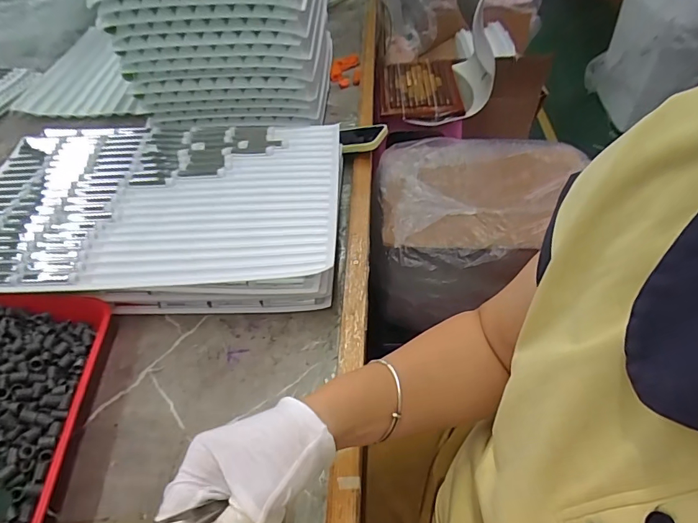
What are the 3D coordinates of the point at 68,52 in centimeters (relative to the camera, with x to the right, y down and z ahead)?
(-67.9, -50.2, 110.9)

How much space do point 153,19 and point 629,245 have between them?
0.734 m

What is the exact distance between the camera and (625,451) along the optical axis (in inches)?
7.25

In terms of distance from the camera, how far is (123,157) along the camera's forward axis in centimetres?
64.7

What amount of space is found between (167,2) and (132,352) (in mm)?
512

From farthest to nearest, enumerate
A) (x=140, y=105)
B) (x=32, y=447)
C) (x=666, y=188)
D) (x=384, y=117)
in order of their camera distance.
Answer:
(x=384, y=117), (x=140, y=105), (x=32, y=447), (x=666, y=188)

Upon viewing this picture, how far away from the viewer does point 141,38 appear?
27.71 inches

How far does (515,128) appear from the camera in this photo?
1.720m

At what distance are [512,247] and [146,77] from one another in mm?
746

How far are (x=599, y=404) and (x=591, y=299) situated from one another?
0.056 m

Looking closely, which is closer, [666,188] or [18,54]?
[666,188]

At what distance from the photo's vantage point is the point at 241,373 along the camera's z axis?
47.5 centimetres

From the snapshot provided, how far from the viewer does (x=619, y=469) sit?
0.185m

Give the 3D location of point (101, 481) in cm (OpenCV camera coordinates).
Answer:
(-23.8, 21.4, 40.1)

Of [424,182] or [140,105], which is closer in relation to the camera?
[140,105]

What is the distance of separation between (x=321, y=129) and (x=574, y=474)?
2.003 feet

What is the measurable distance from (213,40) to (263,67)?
0.265ft

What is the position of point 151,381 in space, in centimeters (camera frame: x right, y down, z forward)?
(-22.1, 13.6, 47.5)

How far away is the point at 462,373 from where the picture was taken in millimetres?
334

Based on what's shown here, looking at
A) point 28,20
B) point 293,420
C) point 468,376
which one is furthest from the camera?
point 28,20

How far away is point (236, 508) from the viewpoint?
0.765ft

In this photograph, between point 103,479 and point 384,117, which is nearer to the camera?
point 103,479

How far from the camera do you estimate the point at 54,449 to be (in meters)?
0.393
